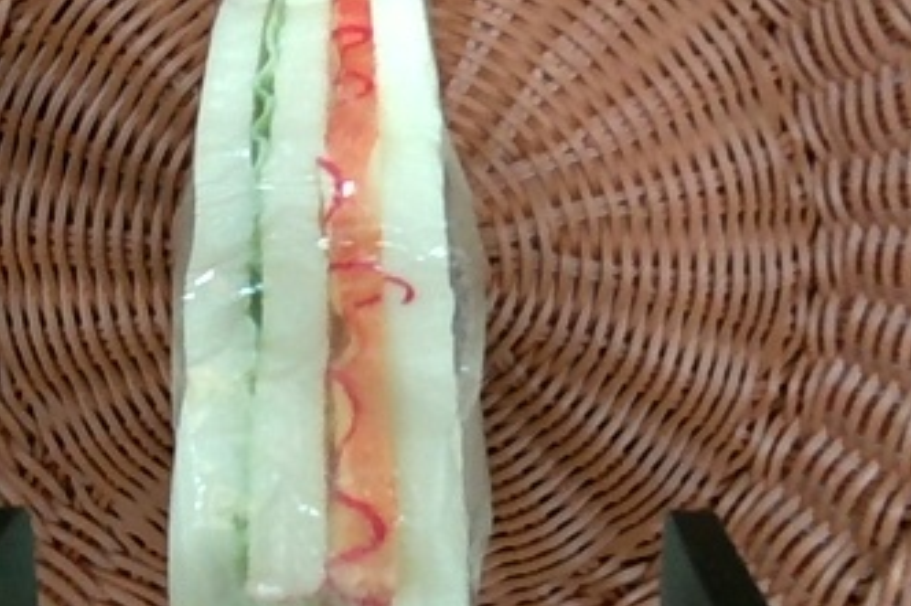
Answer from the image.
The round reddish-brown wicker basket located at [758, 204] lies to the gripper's right.
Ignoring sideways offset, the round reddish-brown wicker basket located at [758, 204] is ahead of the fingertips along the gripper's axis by 11.0 centimetres.
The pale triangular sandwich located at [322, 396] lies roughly 2.4 centimetres from the fingertips.
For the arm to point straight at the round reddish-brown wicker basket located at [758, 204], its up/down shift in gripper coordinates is 3.0 centimetres up.
